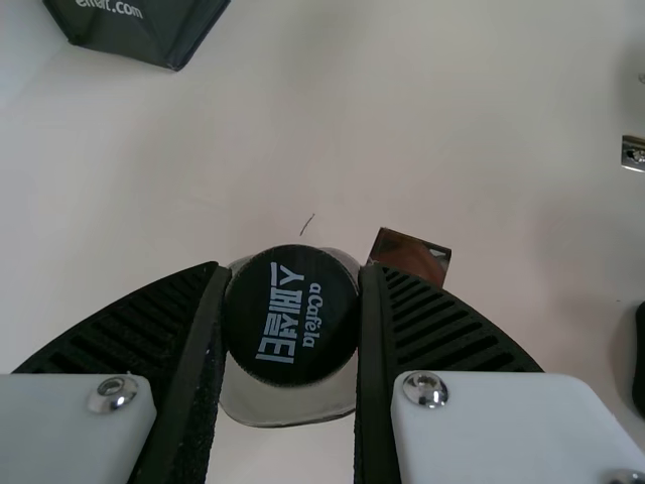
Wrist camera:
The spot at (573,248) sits 312 mm from the camera.
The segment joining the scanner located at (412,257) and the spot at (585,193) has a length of 164 mm.
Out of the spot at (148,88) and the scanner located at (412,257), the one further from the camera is the spot at (148,88).
